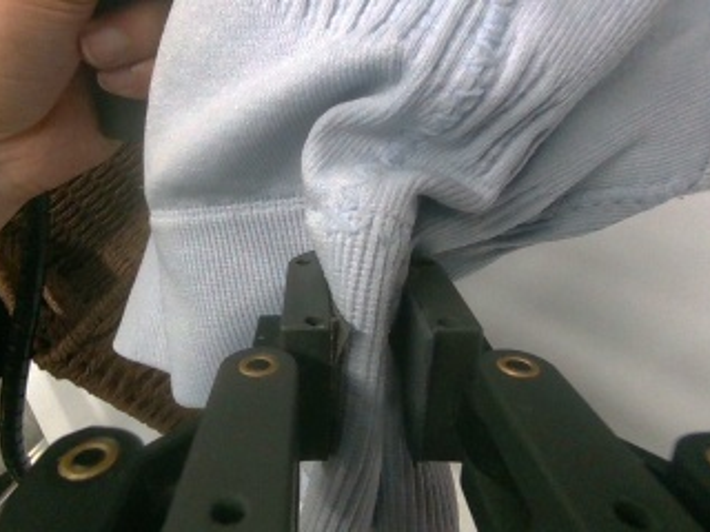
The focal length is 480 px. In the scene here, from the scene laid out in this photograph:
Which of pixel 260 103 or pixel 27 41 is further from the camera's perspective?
pixel 27 41

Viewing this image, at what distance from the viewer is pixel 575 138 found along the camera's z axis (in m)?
0.10

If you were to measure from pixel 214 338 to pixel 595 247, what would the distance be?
250 millimetres

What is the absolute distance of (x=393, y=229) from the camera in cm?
8.4

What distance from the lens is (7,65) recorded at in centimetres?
13.3

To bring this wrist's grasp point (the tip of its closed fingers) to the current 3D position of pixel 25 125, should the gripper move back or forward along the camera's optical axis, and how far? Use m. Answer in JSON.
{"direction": "forward", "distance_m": 0.036}

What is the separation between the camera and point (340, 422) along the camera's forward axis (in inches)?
3.24

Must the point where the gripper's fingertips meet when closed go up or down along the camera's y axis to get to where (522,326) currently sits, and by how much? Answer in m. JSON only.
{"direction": "down", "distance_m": 0.028}

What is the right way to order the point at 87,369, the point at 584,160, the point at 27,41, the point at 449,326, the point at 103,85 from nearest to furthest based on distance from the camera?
the point at 449,326, the point at 584,160, the point at 27,41, the point at 103,85, the point at 87,369

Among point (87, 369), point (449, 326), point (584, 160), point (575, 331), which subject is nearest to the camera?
point (449, 326)

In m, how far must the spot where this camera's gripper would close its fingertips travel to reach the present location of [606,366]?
0.19

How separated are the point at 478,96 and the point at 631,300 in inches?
8.87

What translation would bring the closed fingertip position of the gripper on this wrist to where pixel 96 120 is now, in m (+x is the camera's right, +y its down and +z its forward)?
(-0.091, -0.059, 0.052)

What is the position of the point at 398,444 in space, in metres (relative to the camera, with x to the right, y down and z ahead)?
(0.008, 0.032, 0.087)

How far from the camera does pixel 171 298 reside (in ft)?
0.37

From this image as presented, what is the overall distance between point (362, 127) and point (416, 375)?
0.144 feet

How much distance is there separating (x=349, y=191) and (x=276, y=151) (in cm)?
1.9

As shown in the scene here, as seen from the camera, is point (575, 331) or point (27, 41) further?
point (575, 331)

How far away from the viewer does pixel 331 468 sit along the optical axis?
0.271 ft

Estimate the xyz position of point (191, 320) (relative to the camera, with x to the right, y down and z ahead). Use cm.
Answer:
(-3.8, 1.3, 10.9)

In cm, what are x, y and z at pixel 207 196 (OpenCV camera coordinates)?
(-3.2, -1.5, 10.1)

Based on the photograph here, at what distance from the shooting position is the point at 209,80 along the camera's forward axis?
0.10 m

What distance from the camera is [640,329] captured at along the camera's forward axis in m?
0.26

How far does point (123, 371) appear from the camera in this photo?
0.821ft

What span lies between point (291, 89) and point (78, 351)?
209 mm

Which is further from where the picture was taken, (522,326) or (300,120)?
(522,326)

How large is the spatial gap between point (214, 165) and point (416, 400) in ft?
0.19
